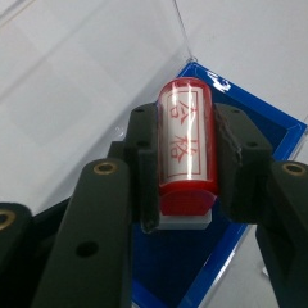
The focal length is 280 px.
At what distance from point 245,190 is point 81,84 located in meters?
0.15

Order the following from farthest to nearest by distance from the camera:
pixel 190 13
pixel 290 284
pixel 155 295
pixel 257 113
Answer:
1. pixel 190 13
2. pixel 257 113
3. pixel 155 295
4. pixel 290 284

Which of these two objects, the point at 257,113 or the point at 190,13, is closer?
the point at 257,113

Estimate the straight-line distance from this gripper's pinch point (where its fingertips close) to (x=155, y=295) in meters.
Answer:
0.08

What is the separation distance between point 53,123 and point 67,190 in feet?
0.15

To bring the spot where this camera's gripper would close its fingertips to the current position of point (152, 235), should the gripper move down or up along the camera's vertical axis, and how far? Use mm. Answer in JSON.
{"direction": "down", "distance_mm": 46}

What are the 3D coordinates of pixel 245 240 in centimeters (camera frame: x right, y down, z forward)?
(5.1, 4.8, 15.2)

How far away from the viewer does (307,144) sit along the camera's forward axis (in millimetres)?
171

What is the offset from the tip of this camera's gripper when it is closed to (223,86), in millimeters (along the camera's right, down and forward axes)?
(35, -38, 65)

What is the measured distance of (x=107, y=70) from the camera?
198 millimetres

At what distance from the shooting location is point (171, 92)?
0.10m

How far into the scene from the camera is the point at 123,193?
0.07m

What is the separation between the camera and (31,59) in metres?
0.20

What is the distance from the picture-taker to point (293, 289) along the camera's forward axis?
63 mm

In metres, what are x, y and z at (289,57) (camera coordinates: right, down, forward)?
(0.098, -0.070, 0.196)

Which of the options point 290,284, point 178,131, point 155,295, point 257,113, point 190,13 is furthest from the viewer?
point 190,13

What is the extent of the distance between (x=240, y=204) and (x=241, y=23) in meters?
0.17

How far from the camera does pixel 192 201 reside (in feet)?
0.33

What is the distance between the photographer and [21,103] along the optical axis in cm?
19.2

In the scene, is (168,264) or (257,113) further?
(257,113)

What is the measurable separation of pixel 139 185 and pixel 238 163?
0.03 m

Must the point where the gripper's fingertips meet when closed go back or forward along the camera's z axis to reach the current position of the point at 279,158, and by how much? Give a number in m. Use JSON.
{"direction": "forward", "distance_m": 0.044}

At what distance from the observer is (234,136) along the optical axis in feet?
0.28

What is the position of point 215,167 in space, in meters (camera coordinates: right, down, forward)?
(0.021, 0.005, 0.097)

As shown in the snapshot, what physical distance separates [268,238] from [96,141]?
0.13 m

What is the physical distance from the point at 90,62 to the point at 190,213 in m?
0.14
